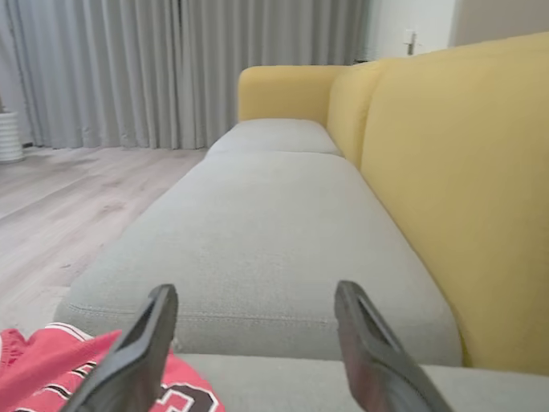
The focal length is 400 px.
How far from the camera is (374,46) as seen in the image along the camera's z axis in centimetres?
295.3

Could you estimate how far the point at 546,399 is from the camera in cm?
33.8

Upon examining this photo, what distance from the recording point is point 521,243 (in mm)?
456

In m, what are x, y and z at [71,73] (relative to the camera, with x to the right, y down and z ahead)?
(-1.724, -1.121, 3.443)

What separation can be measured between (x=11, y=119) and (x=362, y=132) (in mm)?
2636

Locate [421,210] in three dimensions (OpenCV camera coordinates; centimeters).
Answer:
(27.5, 1.1, 76.6)

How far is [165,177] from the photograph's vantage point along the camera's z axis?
2.534m

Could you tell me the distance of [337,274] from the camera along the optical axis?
55.6 centimetres

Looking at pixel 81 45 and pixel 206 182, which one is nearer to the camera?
pixel 206 182

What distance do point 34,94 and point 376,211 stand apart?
3.627 metres

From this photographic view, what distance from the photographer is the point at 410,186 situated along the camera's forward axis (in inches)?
33.83

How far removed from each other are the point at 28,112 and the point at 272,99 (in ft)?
7.702

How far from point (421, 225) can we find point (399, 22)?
1.901m

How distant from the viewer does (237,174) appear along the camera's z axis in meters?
1.065

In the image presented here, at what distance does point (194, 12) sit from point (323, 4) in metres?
0.993

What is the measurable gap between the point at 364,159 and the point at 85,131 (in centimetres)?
298.7

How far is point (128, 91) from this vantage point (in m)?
3.480

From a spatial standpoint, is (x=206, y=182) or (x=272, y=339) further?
(x=206, y=182)

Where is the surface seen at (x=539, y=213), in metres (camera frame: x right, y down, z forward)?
(0.281, 0.009, 0.435)

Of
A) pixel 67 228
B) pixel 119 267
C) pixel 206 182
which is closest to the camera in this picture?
pixel 119 267

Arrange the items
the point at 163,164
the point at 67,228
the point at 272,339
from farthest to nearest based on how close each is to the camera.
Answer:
the point at 163,164 → the point at 67,228 → the point at 272,339

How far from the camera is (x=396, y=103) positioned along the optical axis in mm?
1087
